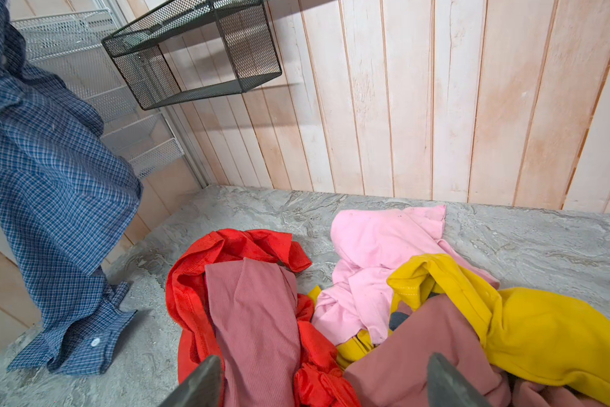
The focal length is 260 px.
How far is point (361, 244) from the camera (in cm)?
36.3
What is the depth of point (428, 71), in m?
0.416
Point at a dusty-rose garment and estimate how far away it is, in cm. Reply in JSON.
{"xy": [386, 377], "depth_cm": 24.2}
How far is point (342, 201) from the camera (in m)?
0.581
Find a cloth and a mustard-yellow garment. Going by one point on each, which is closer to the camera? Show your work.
Cloth: at (62, 218), depth ≈ 39.4 cm
Mustard-yellow garment: at (547, 338), depth ≈ 21.3 cm
Comparison: 21.3 < 39.4
Closer to the camera: mustard-yellow garment
